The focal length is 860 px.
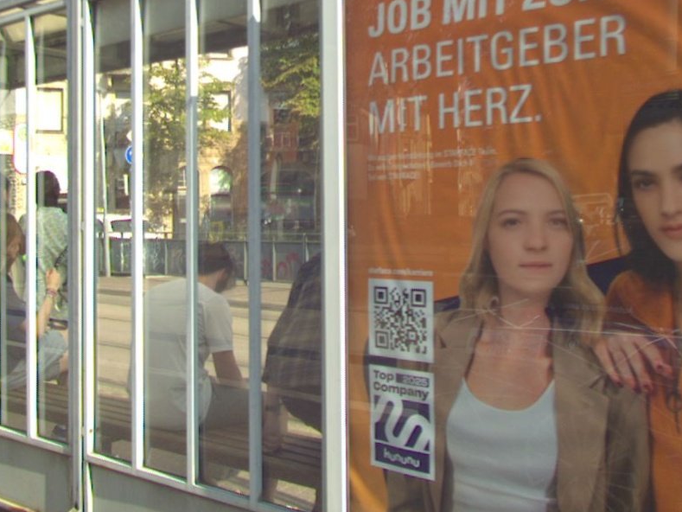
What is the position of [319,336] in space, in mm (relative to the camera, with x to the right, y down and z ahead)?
(-298, 963, 10854)

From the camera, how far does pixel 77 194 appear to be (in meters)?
3.29

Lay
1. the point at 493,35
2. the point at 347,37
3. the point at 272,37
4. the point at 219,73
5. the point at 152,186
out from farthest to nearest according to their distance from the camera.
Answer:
the point at 152,186
the point at 219,73
the point at 272,37
the point at 347,37
the point at 493,35

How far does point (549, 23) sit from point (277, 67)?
37.5 inches

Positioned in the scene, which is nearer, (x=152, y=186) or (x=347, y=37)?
(x=347, y=37)

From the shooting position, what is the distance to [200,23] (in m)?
2.90

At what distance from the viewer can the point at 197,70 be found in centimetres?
288

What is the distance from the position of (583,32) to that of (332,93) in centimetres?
74

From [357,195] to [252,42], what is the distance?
65 centimetres

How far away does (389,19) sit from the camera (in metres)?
2.41

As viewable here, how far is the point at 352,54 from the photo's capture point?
2.48 metres

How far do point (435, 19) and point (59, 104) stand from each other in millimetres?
1652

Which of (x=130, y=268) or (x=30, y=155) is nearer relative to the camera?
(x=130, y=268)

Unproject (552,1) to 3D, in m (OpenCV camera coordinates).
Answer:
(0.51, -0.60, 2.13)

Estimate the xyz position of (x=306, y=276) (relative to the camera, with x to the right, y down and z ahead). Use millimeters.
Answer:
(-131, 70, 3068)

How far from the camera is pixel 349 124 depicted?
98.4 inches

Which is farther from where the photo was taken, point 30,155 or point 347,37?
point 30,155

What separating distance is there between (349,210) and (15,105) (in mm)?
1550

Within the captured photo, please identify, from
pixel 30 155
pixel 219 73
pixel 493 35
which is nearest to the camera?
pixel 493 35

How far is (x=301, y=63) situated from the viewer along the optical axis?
2734 millimetres

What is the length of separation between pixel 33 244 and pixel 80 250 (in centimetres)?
33

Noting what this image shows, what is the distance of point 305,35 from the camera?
2.62 m

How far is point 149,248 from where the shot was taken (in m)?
3.18
